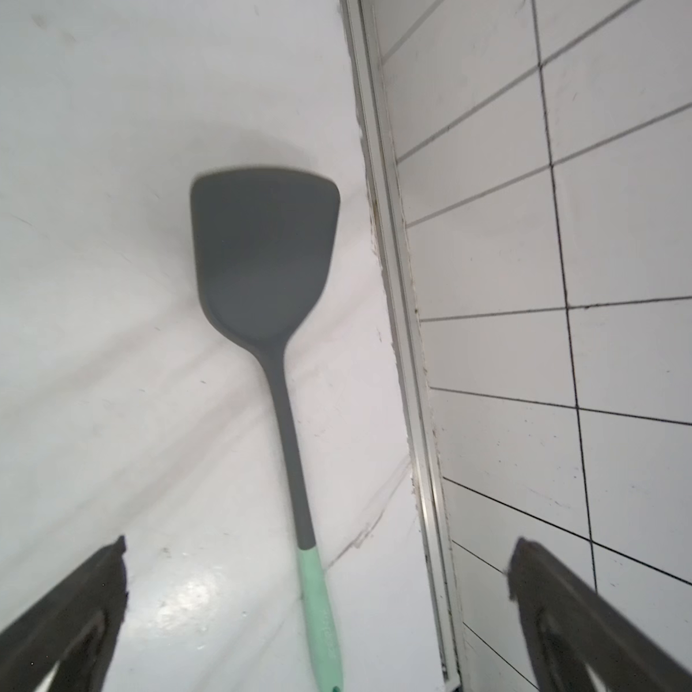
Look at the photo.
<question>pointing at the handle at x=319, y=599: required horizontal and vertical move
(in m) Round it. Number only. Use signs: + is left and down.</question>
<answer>0.00, 0.16</answer>
